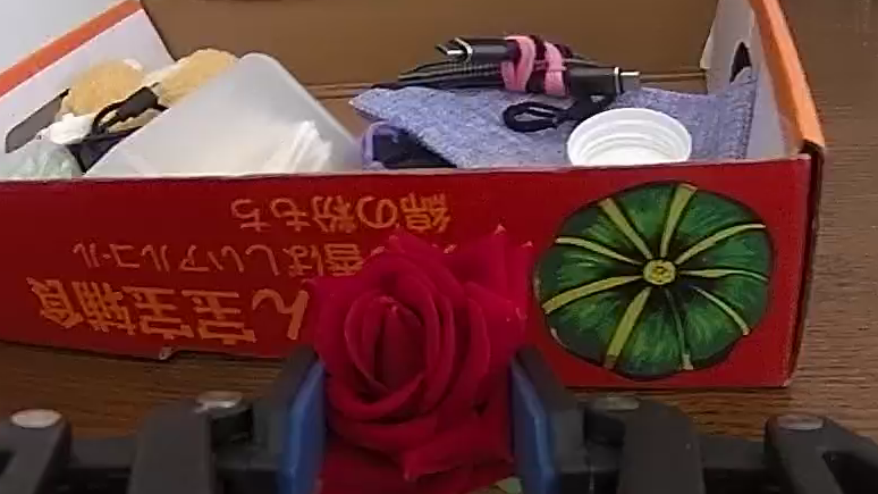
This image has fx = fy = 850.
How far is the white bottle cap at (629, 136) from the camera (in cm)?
29.0
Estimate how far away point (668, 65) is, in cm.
40.6
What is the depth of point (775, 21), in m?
0.26
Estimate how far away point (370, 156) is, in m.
0.28
